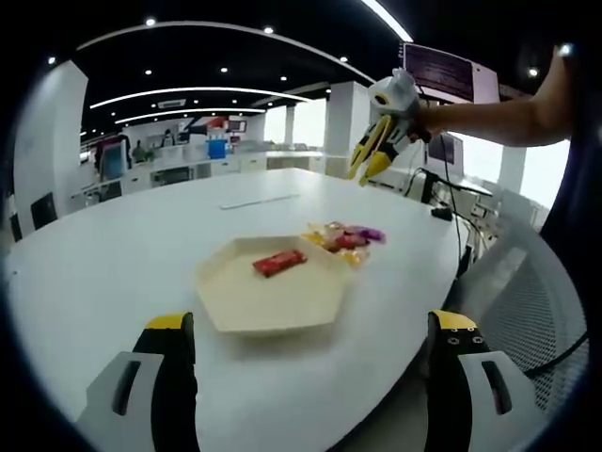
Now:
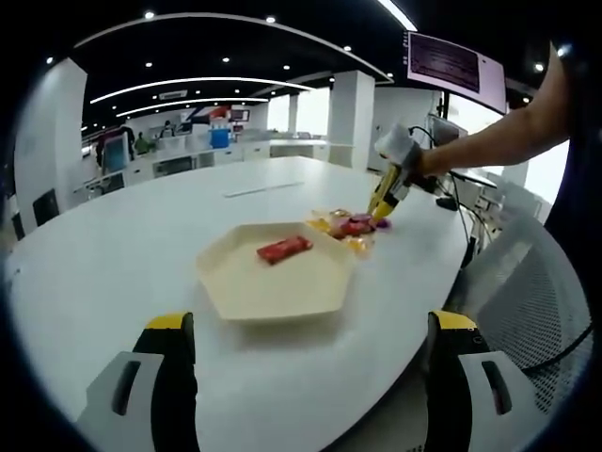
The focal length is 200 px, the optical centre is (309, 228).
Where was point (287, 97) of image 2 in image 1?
[284, 108]
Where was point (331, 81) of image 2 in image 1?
[328, 92]
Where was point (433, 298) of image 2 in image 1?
[427, 309]
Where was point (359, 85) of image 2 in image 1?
[355, 96]
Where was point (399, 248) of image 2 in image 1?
[393, 259]
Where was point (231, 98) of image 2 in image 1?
[229, 108]
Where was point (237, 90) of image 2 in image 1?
[234, 101]
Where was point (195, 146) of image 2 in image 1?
[192, 156]
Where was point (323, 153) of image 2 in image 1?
[319, 164]
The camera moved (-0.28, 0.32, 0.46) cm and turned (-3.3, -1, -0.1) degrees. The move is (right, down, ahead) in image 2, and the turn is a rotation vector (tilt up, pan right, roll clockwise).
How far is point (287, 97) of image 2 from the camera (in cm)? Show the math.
Match in image 1: (284, 108)
Lens distortion: too large to triangulate
Estimated depth ≈ 521.0 cm
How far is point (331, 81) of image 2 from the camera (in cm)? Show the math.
Match in image 1: (328, 92)
Lens distortion: too large to triangulate
Estimated depth ≈ 436.5 cm
